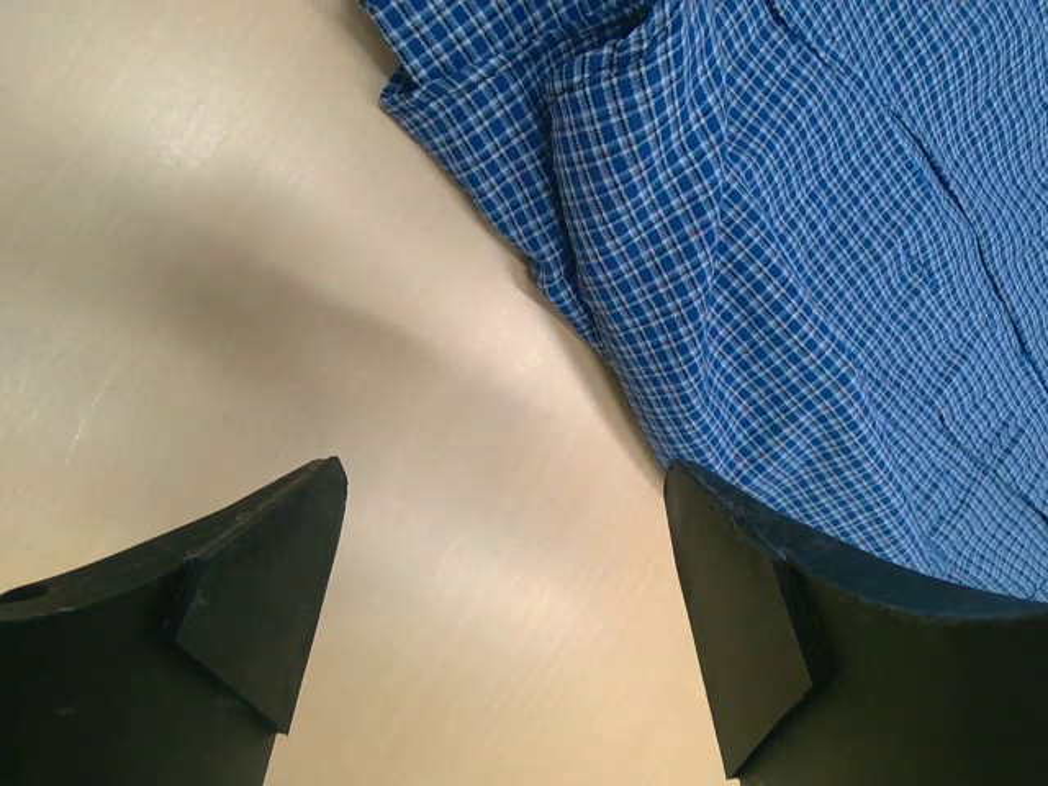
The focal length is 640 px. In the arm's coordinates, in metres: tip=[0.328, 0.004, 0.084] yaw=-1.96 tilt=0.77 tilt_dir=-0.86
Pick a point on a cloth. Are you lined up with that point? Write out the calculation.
Cloth: at (776, 203)
Where the gripper would land, going straight down: (423, 408)
Gap right in the image: about 0.140 m
Gap up in the image: about 0.069 m
Image right, in the arm's axes = (cos(yaw), sin(yaw)) = (cos(-1.96), sin(-1.96)) = (-0.379, -0.925)
Image up, in the arm's axes = (-sin(yaw), cos(yaw)) = (0.925, -0.379)
Move = gap right * image right + gap up * image up = 0.140 * (-0.379, -0.925) + 0.069 * (0.925, -0.379) = (0.011, -0.156) m
Goal = tip + move = (0.328, 0.004) + (0.011, -0.156) = (0.339, -0.152) m
Length of the move = sqrt(0.011^2 + (-0.156)^2) = 0.156 m
Lined up (within 0.02 m)? 0.156 >= 0.02, so no
